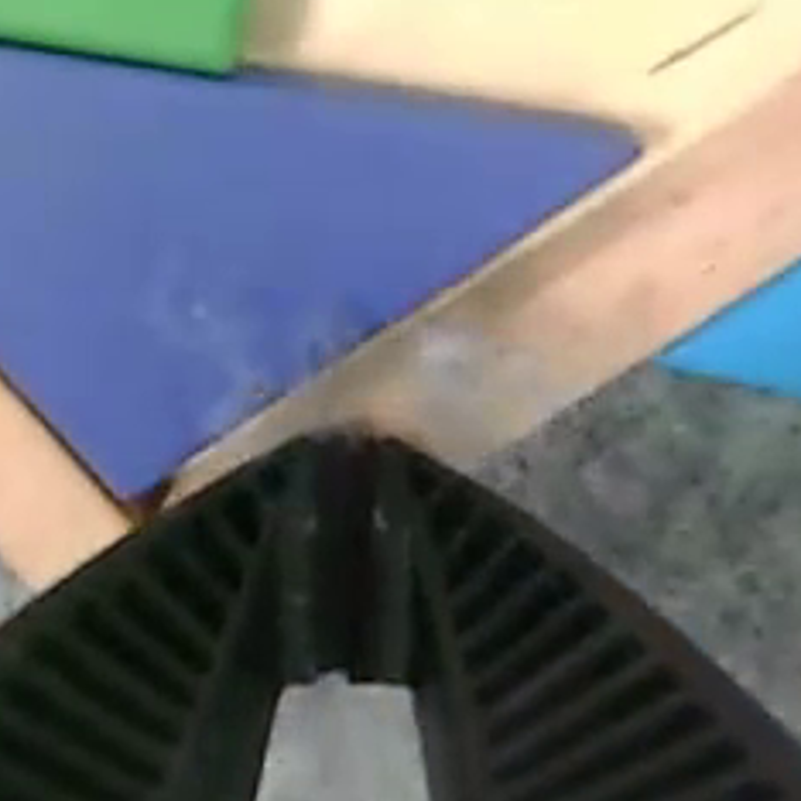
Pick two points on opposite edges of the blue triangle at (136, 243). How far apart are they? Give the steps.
True size ≈ 3.2 cm
Edges: (104, 481), (160, 71)
Apparent size = √((160 − 104)² + (481 − 71)²) = 414 px
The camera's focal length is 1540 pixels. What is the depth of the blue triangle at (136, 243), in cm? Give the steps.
Distance from the camera = focal length × true size ÷ apparent size = 1540 × 3.2 ÷ 414 = 11.9 cm
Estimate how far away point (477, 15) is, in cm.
11.6
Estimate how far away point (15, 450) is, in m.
0.12
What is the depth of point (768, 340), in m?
0.12
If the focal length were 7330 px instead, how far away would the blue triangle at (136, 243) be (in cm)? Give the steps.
Distance from the camera = focal length × true size ÷ apparent size = 7330 × 3.2 ÷ 414 = 56.7 cm
